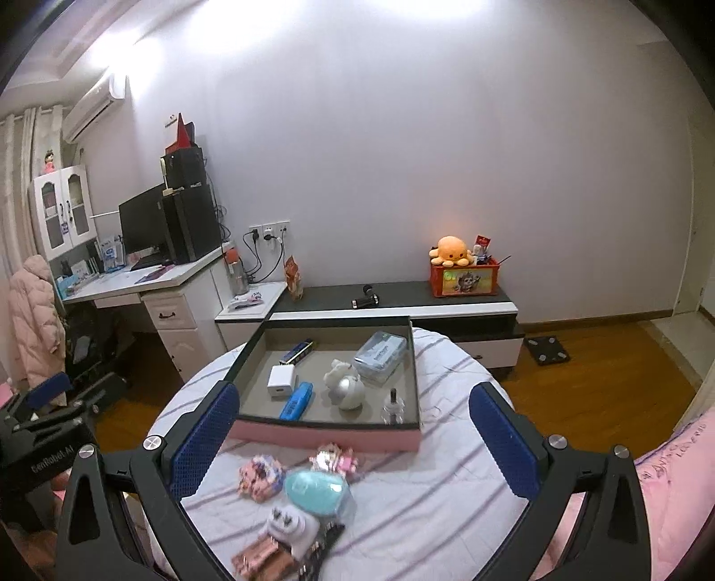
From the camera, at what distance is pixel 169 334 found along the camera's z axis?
3.825 ft

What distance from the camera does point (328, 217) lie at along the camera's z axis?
4.539 ft

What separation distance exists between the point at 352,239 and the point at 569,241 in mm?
1337

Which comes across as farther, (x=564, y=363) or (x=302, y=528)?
(x=564, y=363)

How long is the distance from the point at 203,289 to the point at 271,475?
116.6 centimetres

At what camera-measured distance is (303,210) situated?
4.518 feet

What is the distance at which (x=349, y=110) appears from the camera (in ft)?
3.67

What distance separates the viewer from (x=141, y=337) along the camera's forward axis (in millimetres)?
2028

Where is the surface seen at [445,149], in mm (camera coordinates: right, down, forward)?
(468, -780, 1163)

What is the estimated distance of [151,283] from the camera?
40.82 inches

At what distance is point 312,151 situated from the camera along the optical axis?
123.0 cm

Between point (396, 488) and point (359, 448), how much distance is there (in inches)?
2.76

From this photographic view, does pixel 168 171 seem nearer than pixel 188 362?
Yes

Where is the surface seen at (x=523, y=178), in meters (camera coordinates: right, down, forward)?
(0.924, -0.688, 1.160)

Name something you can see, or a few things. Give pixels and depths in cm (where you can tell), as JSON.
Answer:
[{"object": "round table", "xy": [447, 505], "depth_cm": 22.7}, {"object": "white charger block", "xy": [281, 381], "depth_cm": 40.8}, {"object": "shallow tray", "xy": [329, 433], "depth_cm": 29.7}, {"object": "clear lidded plastic box", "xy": [380, 352]}, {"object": "small clear glass bottle", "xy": [393, 408]}, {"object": "blue rectangular case", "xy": [295, 401], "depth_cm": 37.4}]

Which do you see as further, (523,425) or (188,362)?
(188,362)

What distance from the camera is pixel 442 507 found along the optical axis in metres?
0.23

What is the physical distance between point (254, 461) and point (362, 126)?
1392mm
